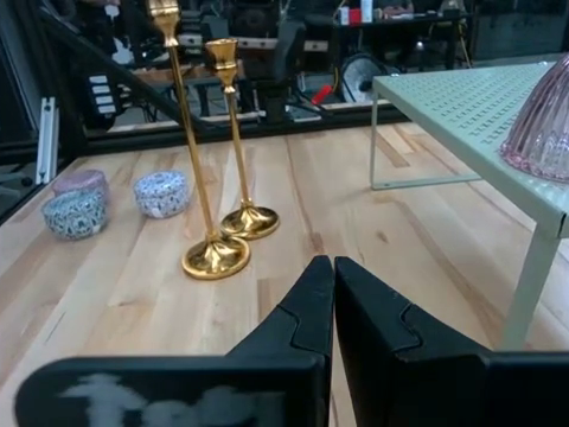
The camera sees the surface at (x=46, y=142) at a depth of 25 in.
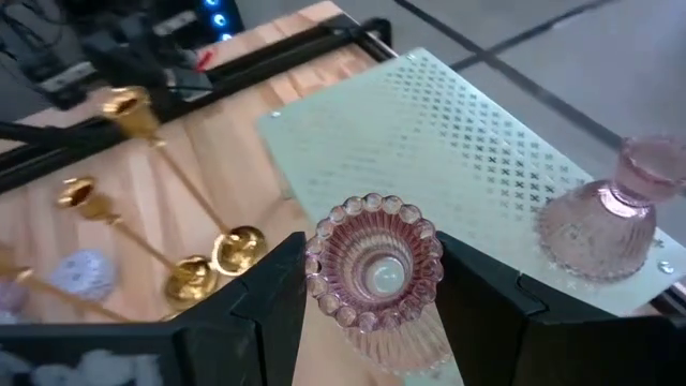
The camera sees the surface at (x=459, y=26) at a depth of 85 in.
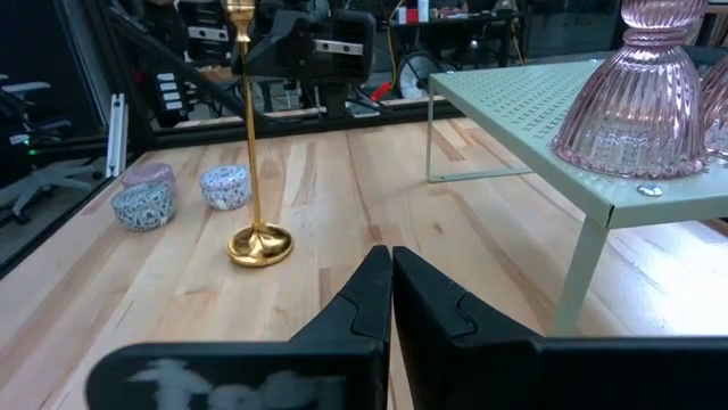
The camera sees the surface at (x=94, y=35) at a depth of 23 in.
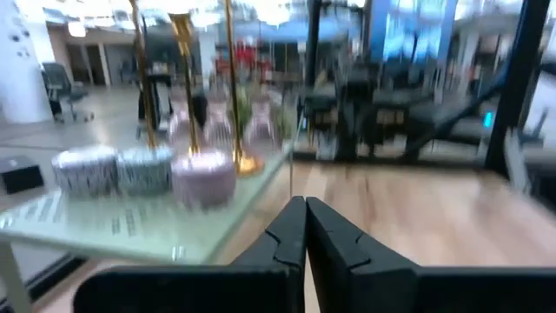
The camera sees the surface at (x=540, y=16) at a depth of 22 in.
